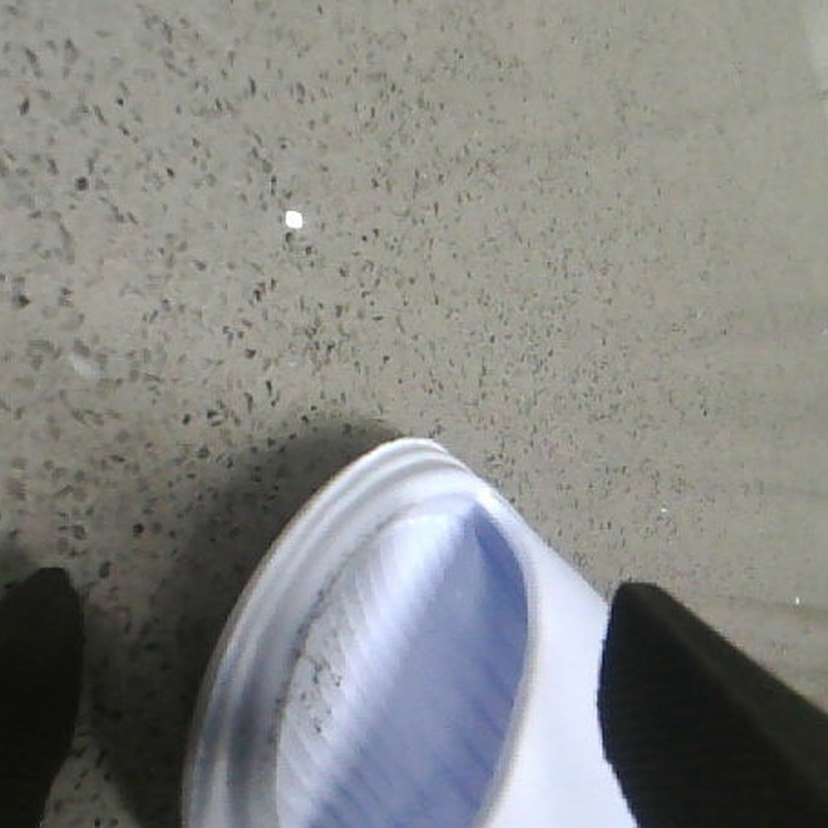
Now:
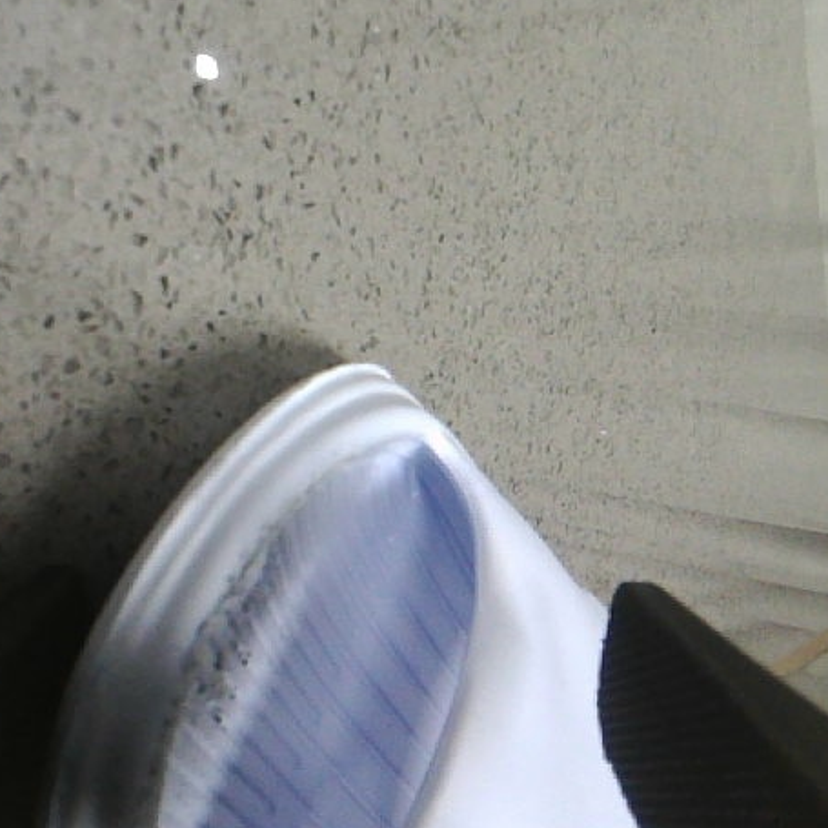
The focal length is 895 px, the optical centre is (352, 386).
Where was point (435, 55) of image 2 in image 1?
[475, 190]
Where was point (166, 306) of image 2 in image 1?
[271, 404]
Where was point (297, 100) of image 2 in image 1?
[364, 237]
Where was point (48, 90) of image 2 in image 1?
[182, 248]
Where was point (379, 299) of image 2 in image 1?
[441, 392]
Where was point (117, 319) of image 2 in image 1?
[235, 415]
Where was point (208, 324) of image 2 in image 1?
[303, 417]
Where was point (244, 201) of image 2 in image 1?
[327, 318]
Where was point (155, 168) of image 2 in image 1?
[259, 298]
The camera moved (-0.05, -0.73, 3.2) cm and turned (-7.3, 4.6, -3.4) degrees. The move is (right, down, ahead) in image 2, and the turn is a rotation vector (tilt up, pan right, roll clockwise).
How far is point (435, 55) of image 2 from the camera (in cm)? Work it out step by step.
Match in image 1: (475, 190)
Lens distortion: small
Corrected for the turn = (475, 190) rotated by (7.3, -4.6, 3.4) degrees = (421, 74)
Disparity in y = 74 - 55 = 19 px
Pixels from centre = 74 - 386 = -312 px
Depth = (focal length * move down - pixels from centre * move ahead) / disparity = (895 * (-0.73) - (-312) * 3.2) / 19 = (-653.35 - (-998.4)) / 19 = 345.05 / 19 = 18.2 cm
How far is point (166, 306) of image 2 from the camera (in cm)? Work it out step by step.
Match in image 1: (271, 404)
Lens distortion: small
Corrected for the turn = (271, 404) rotated by (7.3, -4.6, 3.4) degrees = (200, 282)
Disparity in x = 200 - 166 = 34 px
Pixels from centre = 200 - 352 = -152 px
Depth = (focal length * move right - pixels from centre * move ahead) / disparity = (895 * (-0.05) - (-152) * 3.2) / 34 = (-44.75 - (-486.4)) / 34 = 441.65 / 34 = 13.0 cm
